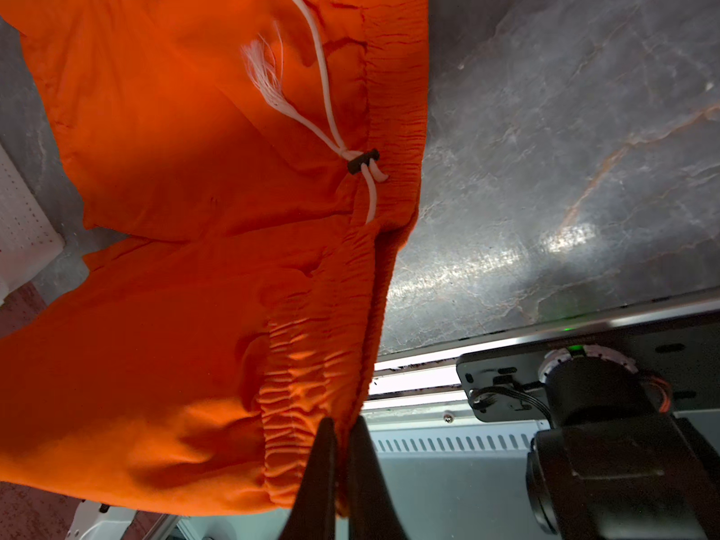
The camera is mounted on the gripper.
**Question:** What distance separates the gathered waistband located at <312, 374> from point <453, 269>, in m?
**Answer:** ~0.203 m

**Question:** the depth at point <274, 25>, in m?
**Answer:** ~0.236 m

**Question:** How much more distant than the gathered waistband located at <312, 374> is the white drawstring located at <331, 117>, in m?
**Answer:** ~0.128 m

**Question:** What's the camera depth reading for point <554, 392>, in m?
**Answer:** ~0.201 m

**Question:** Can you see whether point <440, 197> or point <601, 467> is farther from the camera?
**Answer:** Point <440, 197>

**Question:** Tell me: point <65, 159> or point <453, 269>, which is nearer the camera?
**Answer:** Point <453, 269>

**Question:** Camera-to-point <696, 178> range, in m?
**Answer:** ~0.212 m

